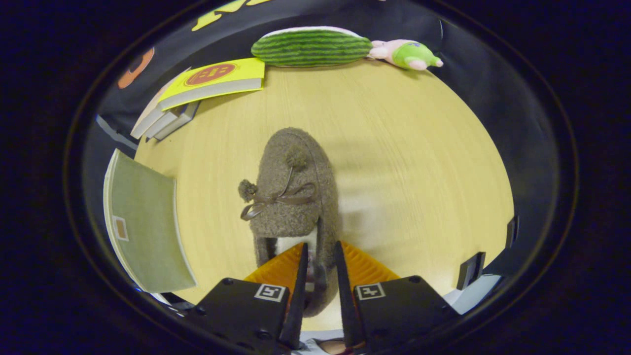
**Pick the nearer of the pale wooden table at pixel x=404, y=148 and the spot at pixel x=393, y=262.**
the spot at pixel x=393, y=262

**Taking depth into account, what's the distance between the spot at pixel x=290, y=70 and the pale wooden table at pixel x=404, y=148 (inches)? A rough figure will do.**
13 inches

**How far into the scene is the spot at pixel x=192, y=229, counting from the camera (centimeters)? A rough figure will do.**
19 centimeters

